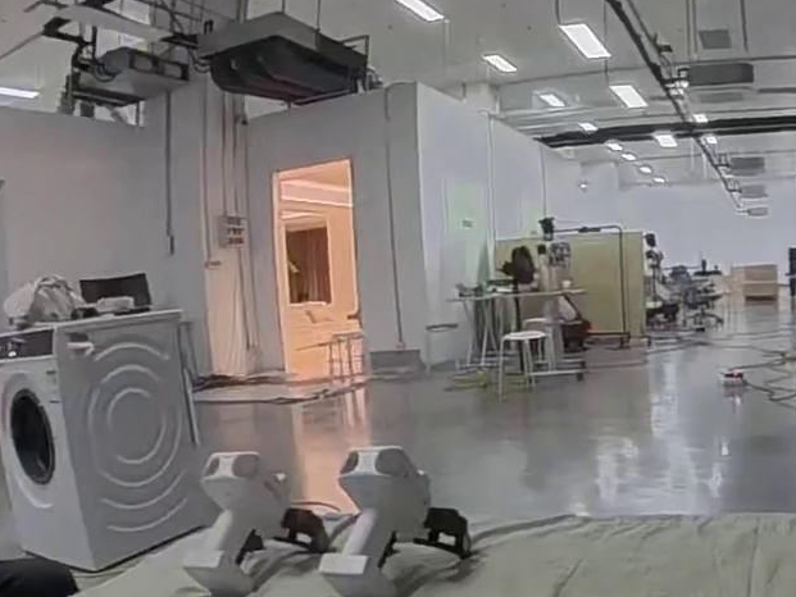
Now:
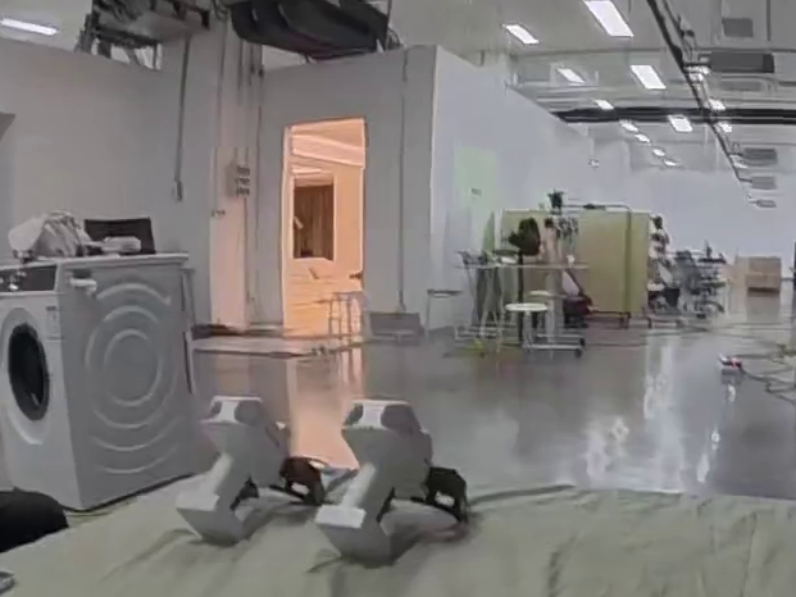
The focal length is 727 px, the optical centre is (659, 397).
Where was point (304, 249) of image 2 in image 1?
[300, 293]
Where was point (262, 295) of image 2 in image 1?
[262, 342]
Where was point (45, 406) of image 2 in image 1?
[51, 470]
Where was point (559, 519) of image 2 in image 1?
[561, 550]
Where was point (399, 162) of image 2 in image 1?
[388, 200]
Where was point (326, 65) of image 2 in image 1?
[308, 110]
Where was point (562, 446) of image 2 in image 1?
[572, 472]
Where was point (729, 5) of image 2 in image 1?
[704, 18]
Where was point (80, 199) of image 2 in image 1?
[72, 260]
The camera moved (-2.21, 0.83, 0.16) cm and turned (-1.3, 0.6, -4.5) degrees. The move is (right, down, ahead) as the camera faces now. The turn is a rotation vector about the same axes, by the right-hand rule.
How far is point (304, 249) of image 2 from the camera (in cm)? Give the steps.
Same point in image 1: (300, 293)
Lens distortion: too large to triangulate
Estimated depth ≈ 710.0 cm
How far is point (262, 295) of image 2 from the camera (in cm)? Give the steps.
Same point in image 1: (262, 342)
Lens distortion: too large to triangulate
Estimated depth ≈ 690.4 cm
